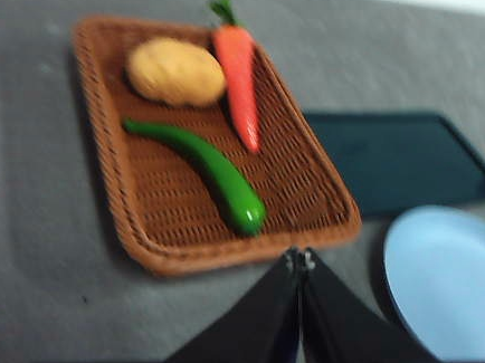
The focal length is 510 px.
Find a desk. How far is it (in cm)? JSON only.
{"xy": [24, 207], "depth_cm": 38.4}
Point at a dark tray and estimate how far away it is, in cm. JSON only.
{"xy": [403, 162], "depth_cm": 61.3}
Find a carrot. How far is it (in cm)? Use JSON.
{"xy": [239, 84], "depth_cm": 51.2}
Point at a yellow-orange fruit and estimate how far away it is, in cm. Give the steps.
Pixel: (176, 73)
Edges: (125, 61), (224, 83)
Apparent size = √((224 − 125)² + (83 − 61)²) = 101 px
True size ≈ 9.4 cm
Depth = focal length × true size / apparent size = 510 × 9.4 / 101 = 47.5 cm
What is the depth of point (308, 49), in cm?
73.2
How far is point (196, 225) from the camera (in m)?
0.42
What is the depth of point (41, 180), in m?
0.41
